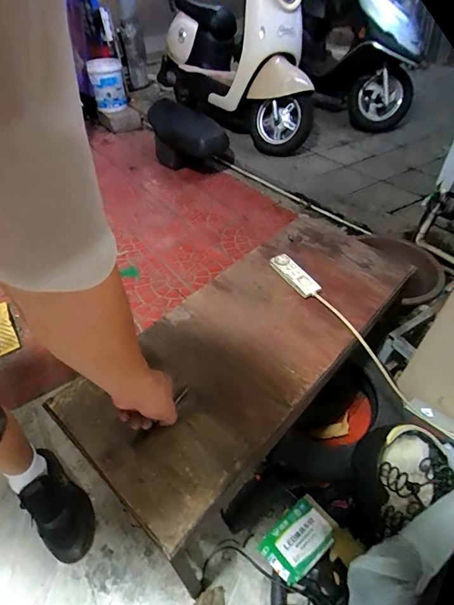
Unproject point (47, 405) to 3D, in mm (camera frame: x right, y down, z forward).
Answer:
(-328, 188, 658)

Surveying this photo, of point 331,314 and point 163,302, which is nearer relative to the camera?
point 331,314

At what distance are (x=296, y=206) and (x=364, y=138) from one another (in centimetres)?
111.0

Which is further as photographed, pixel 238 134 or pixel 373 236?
pixel 238 134

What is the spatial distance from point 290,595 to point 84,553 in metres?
0.450

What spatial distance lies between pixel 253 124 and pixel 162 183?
2.178 feet

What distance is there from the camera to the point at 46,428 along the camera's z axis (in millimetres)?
1012

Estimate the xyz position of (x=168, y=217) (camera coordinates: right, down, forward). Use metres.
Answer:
(-0.308, -0.450, 1.914)

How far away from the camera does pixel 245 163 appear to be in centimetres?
249.0

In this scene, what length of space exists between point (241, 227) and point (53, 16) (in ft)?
5.389

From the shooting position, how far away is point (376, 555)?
2.277ft

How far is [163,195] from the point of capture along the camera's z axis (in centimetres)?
209.5

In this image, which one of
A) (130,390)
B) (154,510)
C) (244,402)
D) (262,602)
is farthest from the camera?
(262,602)

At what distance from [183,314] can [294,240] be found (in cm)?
39.8

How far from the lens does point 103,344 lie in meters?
0.400

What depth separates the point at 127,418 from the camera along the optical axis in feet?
1.903

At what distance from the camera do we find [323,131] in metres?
2.378

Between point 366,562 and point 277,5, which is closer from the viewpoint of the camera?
point 366,562

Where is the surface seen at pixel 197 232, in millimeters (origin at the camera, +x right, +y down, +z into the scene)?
(-142, -338, 1737)

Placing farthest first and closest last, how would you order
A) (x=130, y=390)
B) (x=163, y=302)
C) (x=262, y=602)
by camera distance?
(x=163, y=302)
(x=262, y=602)
(x=130, y=390)

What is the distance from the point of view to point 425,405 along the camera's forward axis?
88.8 centimetres

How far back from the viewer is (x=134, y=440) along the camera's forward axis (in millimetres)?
609

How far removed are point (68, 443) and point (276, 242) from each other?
786mm
